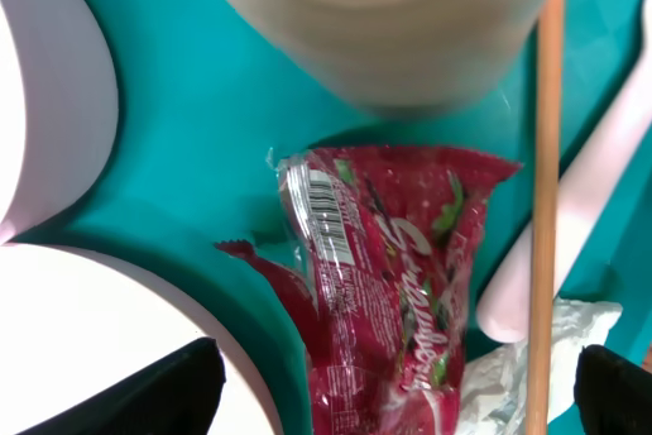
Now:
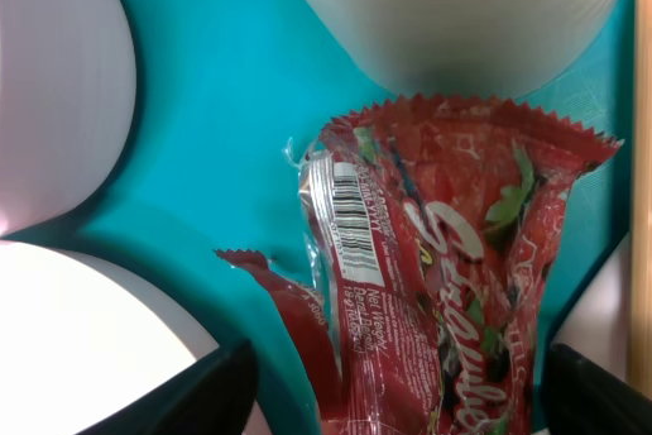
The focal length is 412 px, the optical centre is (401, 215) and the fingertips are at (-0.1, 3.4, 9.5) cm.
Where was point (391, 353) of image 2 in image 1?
[361, 314]
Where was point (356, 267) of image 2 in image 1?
[331, 250]
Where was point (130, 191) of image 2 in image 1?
[119, 190]
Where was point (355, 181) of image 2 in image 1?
[329, 186]
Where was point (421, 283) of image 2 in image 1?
[385, 264]
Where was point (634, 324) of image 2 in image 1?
[535, 286]
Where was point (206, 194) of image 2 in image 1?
[193, 192]
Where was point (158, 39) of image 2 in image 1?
[136, 55]
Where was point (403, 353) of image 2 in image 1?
[371, 313]
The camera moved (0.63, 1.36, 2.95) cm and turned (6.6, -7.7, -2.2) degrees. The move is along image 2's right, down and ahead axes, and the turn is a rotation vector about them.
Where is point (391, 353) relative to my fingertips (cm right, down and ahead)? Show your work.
Same point in image 1: (361, 314)
Lens distortion: small
With the camera's turn undone = (361, 314) rotated by (-6.6, 7.7, 2.2) degrees = (411, 365)
Shift in x = 411 - 391 = 20 px
Pixels from centre = 411 - 401 = 10 px
Depth = (focal length * move right - pixels from centre * move ahead) / shift = (412 * 0.63 - 10 * 2.95) / 20 = (259.56 - 29.5) / 20 = 230.06 / 20 = 11.5 cm
Right of the camera = (x - centre x) * depth / focal length = (391 - 401) * 11.5 / 412 = -0.3 cm
Down from the camera = (y - centre y) * depth / focal length = (353 - 215) * 11.5 / 412 = 3.9 cm
From the fingertips = (right, down, depth) - fingertips = (-0.3, 3.9, 11.5) - (-0.1, 3.4, 9.5) = (-0.2, 0.5, 2.0) cm
Between the fingers? no
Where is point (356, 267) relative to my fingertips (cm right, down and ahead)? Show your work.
Same point in image 1: (331, 250)
Lens distortion: small
With the camera's turn undone = (331, 250) rotated by (-6.6, 7.7, 2.2) degrees = (384, 296)
Shift in y = 296 - 267 = 29 px
Pixels from centre = 296 - 215 = 81 px
Depth = (focal length * move down - pixels from centre * move ahead) / shift = (412 * 1.36 - 81 * 2.95) / 29 = (560.32 - 238.95) / 29 = 321.37 / 29 = 11.1 cm
Right of the camera = (x - centre x) * depth / focal length = (356 - 401) * 11.1 / 412 = -1.2 cm
Down from the camera = (y - centre y) * depth / focal length = (267 - 215) * 11.1 / 412 = 1.4 cm
From the fingertips = (right, down, depth) - fingertips = (-1.2, 1.4, 11.1) - (-0.1, 3.4, 9.5) = (-1.1, -2.0, 1.6) cm
Between the fingers? no
